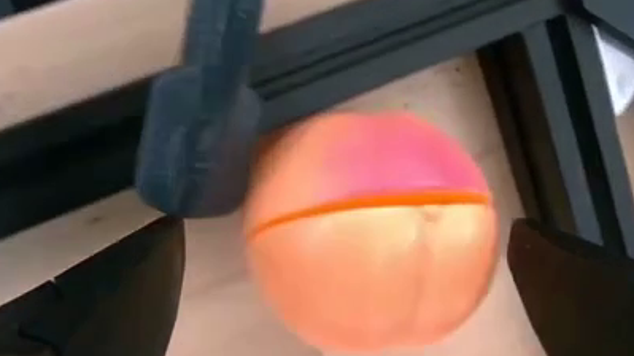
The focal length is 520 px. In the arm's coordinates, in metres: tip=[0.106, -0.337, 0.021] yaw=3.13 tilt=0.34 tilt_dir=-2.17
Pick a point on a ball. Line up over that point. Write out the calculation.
Ball: at (369, 236)
Where the gripper would land: (342, 240)
Error right in the picture: about 0.001 m
Error up in the picture: about 0.004 m
Picture right, in the arm's axes = (cos(yaw), sin(yaw)) = (cos(3.13), sin(3.13)) = (-1.000, 0.012)
Picture up, in the arm's axes = (-sin(yaw), cos(yaw)) = (-0.012, -1.000)
Move = error right * picture right + error up * picture up = 0.001 * (-1.000, 0.012) + 0.004 * (-0.012, -1.000) = (-0.001, -0.004) m
Target = tip + move = (0.106, -0.337) + (-0.001, -0.004) = (0.105, -0.341) m
Distance to move = sqrt((-0.001)^2 + (-0.004)^2) = 0.004 m
Lined up to begin with (within 0.02 m)? 0.004 < 0.02, so yes
